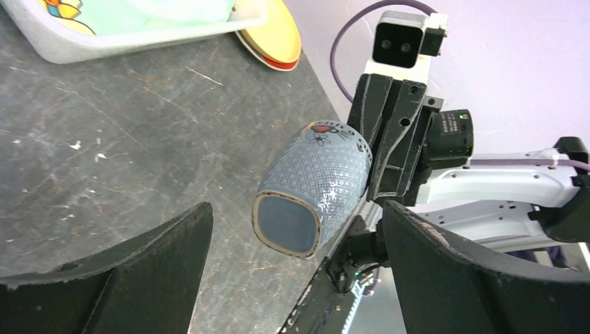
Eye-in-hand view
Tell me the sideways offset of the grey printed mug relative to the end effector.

0.9 cm to the right

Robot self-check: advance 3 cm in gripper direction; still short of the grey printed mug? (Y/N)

N

